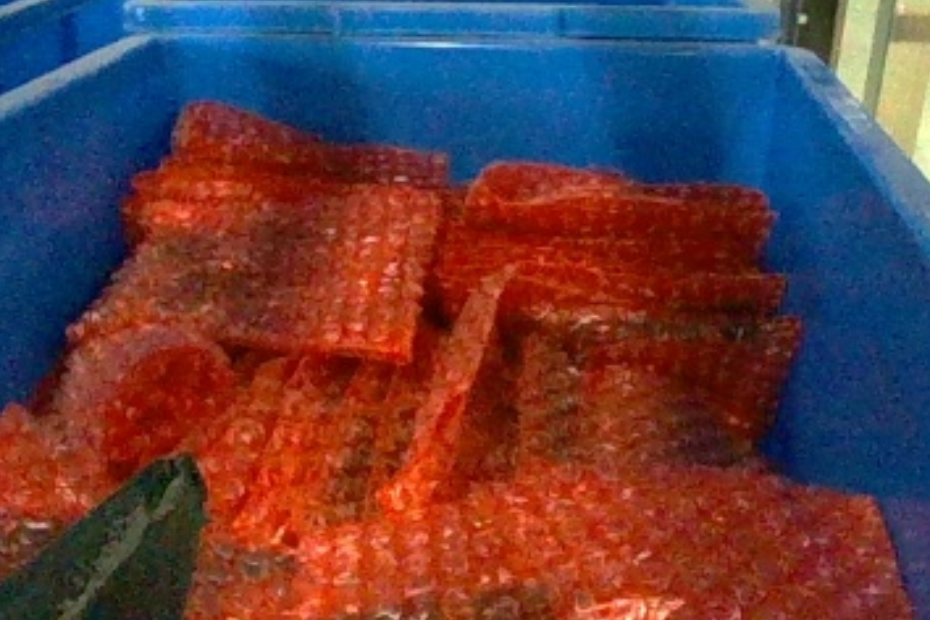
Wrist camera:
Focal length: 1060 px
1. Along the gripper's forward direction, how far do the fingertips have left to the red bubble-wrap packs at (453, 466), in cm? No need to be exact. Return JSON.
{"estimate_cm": 18}
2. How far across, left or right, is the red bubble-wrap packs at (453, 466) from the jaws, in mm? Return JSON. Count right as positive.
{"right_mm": -33}
